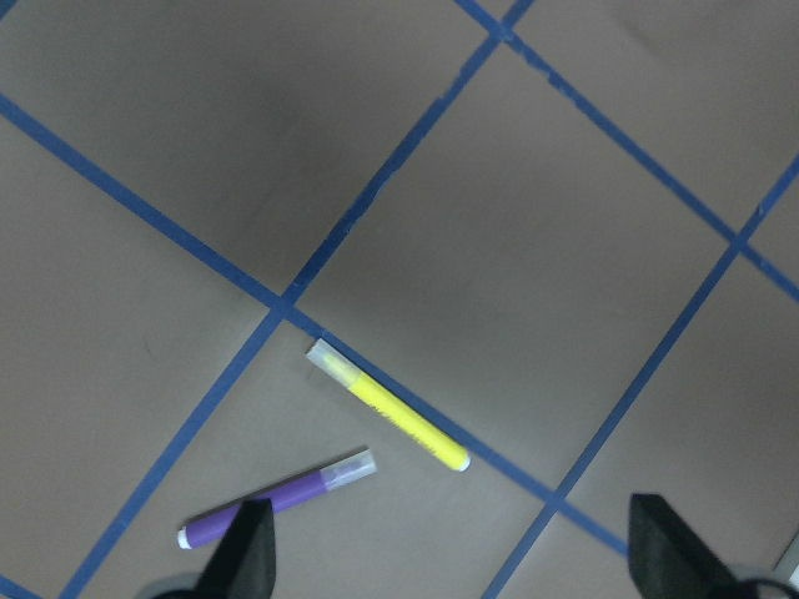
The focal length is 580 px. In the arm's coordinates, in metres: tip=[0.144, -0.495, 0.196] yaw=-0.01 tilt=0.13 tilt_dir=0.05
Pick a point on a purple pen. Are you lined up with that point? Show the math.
Purple pen: pixel (206, 529)
Going straight down, the gripper lands at: (381, 364)
Error right in the image ≈ -0.106 m
Error up in the image ≈ -0.095 m
Image right, in the arm's axes = (cos(yaw), sin(yaw)) = (cos(-0.01), sin(-0.01)) = (1.000, -0.010)
Image up, in the arm's axes = (-sin(yaw), cos(yaw)) = (0.010, 1.000)
Move = error right × image right + error up × image up = -0.106 × (1.000, -0.010) + (-0.095) × (0.010, 1.000) = (-0.107, -0.094) m
Target = tip + move = (0.144, -0.495) + (-0.107, -0.094) = (0.037, -0.589) m
Length of the move = √((-0.107)² + (-0.094)²) = 0.142 m
Lined up (within 0.02 m)? 0.142 ≥ 0.02, so no
